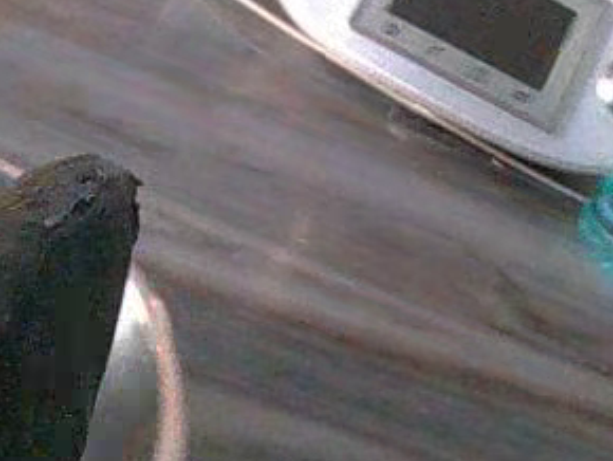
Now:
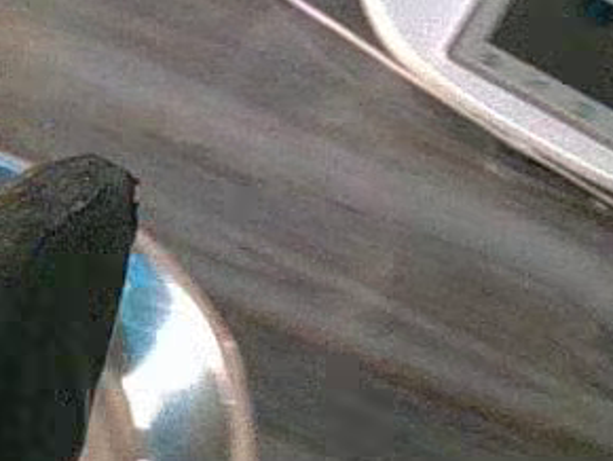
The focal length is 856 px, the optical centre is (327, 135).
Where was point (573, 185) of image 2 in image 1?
[471, 145]
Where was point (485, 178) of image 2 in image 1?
[389, 141]
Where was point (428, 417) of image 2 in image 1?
[339, 360]
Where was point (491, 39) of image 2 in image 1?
[391, 8]
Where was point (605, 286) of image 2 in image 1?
[501, 237]
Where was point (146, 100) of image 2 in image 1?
[59, 75]
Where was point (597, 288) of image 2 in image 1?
[493, 239]
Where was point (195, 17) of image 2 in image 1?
out of view
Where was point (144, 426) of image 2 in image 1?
hidden
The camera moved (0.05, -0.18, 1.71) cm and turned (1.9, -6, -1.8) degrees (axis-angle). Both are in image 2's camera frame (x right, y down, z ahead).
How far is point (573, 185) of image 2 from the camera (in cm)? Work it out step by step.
Match in image 1: (471, 145)
Lens distortion: small
With the camera's turn undone = (471, 145) rotated by (-1.9, 6, 1.8) degrees = (565, 180)
Parallax in x = 565 - 573 = -8 px, too small to triangulate
Depth ~ 43.3 cm
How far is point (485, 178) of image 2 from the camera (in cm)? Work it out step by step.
Match in image 1: (389, 141)
Lens distortion: small
With the camera's turn undone = (389, 141) rotated by (-1.9, 6, 1.8) degrees = (480, 173)
Parallax in x = 480 - 485 = -5 px, too small to triangulate
Depth ~ 40.2 cm
